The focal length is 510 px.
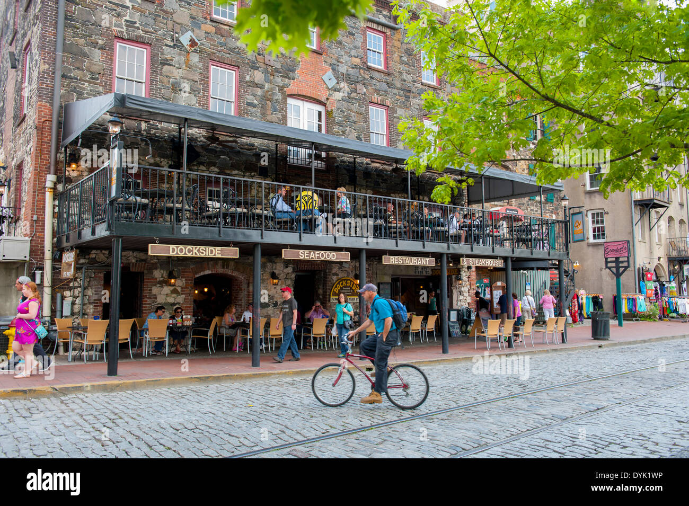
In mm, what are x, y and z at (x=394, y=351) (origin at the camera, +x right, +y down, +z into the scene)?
(1378, 2698, 13938)

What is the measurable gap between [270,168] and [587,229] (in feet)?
73.8

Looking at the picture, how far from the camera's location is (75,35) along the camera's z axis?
41.7 ft

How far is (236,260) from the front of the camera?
49.0 ft

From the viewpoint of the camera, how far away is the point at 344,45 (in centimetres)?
1769

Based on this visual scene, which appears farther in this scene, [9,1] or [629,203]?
[629,203]

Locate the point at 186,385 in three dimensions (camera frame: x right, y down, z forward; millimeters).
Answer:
(-2911, 2446, 9352)

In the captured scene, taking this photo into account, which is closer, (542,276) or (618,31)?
(618,31)

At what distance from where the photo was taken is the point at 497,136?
25.1 feet

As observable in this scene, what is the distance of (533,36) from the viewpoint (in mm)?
7641

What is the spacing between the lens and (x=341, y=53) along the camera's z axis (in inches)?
691

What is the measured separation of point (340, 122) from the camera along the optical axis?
17.2 m

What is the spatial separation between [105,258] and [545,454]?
1139 cm

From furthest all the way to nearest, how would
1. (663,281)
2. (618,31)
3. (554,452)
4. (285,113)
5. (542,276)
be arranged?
(663,281) → (542,276) → (285,113) → (618,31) → (554,452)

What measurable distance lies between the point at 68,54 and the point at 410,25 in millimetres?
8976

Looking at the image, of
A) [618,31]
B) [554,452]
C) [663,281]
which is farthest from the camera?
[663,281]

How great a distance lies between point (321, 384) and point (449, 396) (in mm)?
2176

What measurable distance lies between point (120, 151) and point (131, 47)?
5.62m

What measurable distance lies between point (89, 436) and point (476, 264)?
41.1 feet

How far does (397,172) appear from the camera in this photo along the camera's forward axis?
18.5 meters

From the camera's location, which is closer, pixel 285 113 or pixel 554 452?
pixel 554 452

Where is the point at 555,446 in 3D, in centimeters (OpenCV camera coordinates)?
(219, 201, 526)

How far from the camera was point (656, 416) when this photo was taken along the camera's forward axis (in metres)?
6.53
